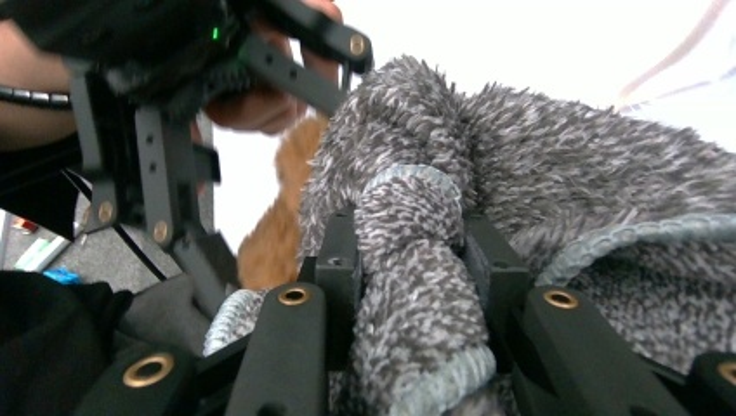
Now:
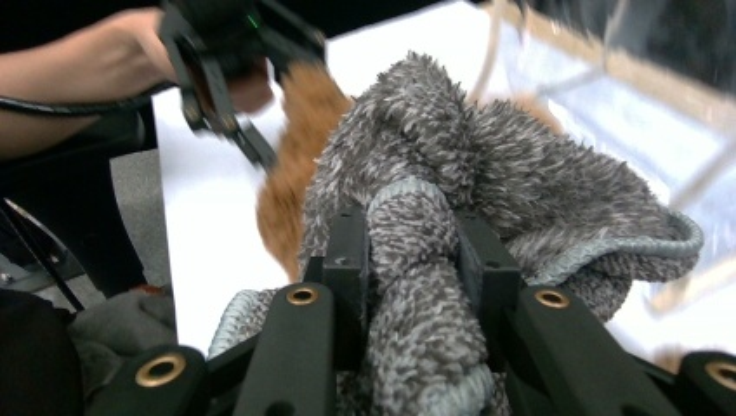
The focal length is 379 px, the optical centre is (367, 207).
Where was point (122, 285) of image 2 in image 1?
hidden
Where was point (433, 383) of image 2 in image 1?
moved
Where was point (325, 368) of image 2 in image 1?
on the gripper
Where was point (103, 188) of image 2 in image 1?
hidden
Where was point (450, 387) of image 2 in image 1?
moved
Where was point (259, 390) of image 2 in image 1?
on the gripper
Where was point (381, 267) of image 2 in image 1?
moved
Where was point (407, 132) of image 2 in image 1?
moved
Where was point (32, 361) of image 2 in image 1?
[66, 393]
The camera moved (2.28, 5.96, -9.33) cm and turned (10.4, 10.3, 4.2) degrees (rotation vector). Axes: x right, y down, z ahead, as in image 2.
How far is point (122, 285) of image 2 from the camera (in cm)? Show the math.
In image 1: hidden, so can't triangulate
Estimated depth ≈ 53.8 cm
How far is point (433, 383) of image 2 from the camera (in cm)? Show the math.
In image 1: it moved, so can't triangulate
Estimated depth ≈ 6.2 cm
